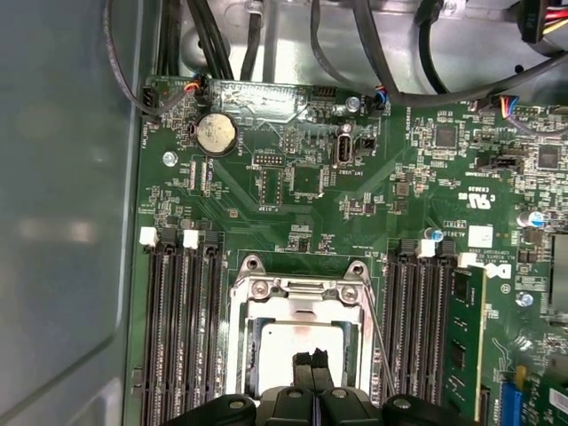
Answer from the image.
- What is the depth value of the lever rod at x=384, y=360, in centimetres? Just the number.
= 18.4
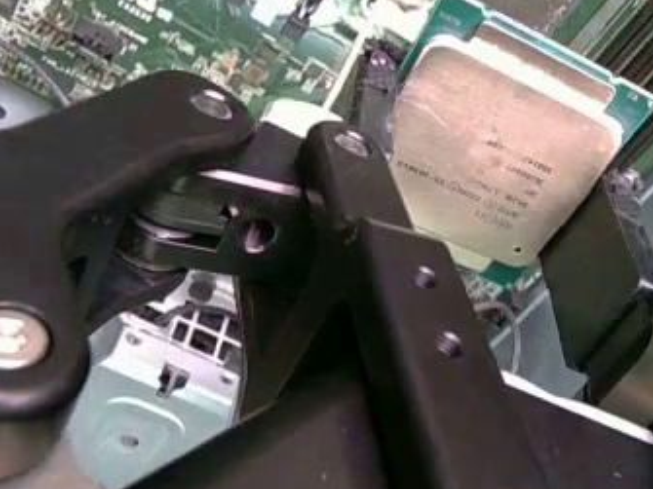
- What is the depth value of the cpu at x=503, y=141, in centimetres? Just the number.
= 14.1
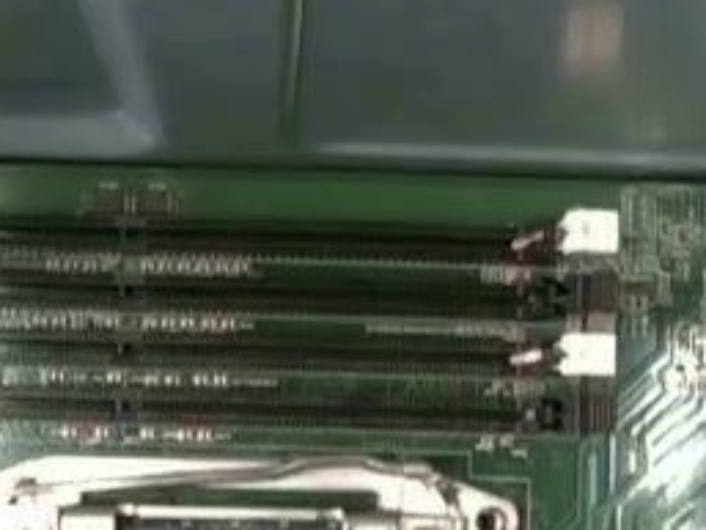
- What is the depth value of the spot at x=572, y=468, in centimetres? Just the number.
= 19.7
